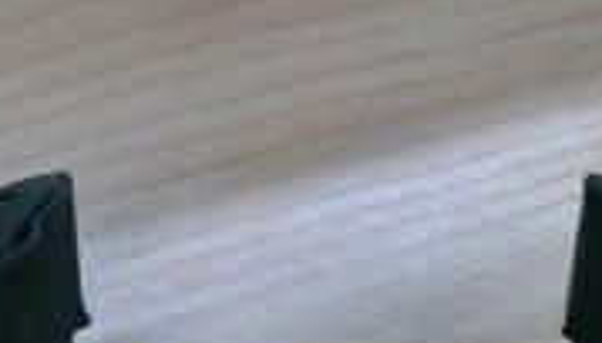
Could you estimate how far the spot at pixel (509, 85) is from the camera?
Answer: It's roughly 15.1 centimetres from the lens.
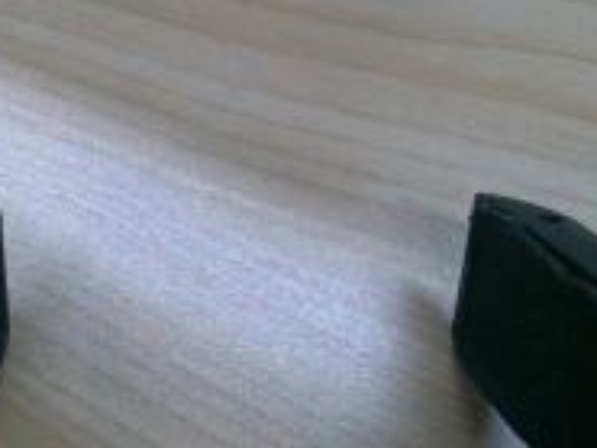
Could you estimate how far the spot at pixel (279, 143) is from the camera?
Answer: It's roughly 12.4 centimetres from the lens.
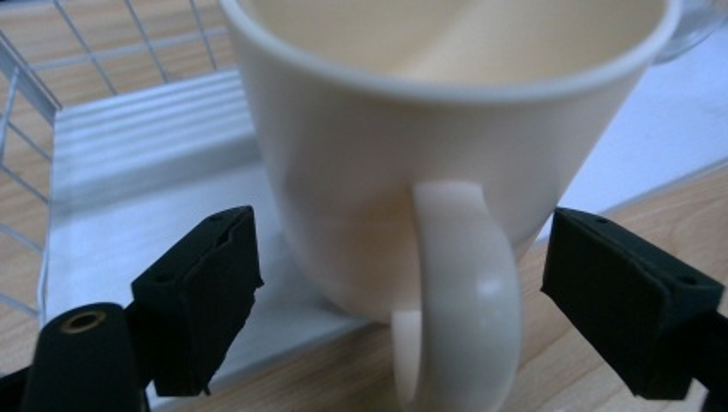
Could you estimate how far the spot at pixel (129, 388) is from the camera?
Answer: It's roughly 4.7 centimetres from the lens.
